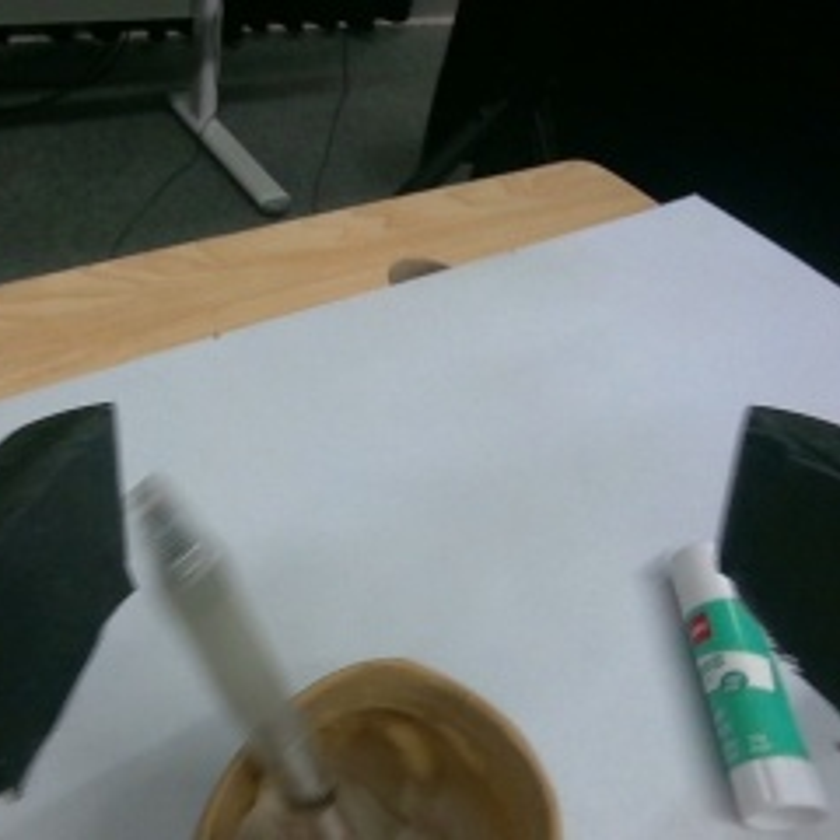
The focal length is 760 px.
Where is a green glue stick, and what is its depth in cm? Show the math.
Pixel: (764, 750)
Opposite edges: (707, 699), (780, 674)
Apparent size = √((780 − 707)² + (699 − 674)²) = 77 px
True size ≈ 2.5 cm
Distance from the camera = focal length × true size / apparent size = 760 × 2.5 / 77 = 24.7 cm
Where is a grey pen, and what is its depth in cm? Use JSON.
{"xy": [267, 726], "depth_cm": 15.4}
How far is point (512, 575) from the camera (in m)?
0.29
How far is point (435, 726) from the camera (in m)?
0.18
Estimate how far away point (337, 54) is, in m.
2.25
